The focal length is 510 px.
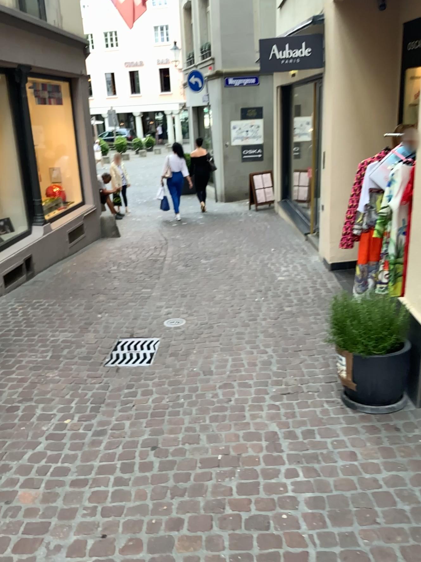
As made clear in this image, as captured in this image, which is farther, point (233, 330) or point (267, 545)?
point (233, 330)

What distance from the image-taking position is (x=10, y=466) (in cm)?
264

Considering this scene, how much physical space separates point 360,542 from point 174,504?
81cm

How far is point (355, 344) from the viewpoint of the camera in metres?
2.89

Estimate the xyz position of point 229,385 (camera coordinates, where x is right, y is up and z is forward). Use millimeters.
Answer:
(127, -704, 3444)

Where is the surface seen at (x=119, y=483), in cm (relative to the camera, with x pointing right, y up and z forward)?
(-44, -99, 250)

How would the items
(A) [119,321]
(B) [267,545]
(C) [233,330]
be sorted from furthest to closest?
(A) [119,321] → (C) [233,330] → (B) [267,545]

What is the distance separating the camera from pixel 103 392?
346cm

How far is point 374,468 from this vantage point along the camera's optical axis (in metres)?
2.46

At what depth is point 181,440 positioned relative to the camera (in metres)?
2.83

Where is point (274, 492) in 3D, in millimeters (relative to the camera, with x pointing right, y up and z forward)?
(296, -975, 2356)

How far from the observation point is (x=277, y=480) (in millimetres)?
2438

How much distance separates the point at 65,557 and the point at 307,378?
76.4 inches

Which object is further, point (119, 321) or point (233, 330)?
point (119, 321)

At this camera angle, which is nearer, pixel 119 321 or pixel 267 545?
pixel 267 545

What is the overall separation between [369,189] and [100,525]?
2.75 m

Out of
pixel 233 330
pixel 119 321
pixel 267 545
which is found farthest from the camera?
pixel 119 321

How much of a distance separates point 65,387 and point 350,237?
2.38m

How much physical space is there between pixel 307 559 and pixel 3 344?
321 cm

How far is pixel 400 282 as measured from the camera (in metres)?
3.54

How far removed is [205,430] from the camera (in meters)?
2.91

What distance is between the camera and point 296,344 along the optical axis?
4052 mm

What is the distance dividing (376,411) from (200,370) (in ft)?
4.18
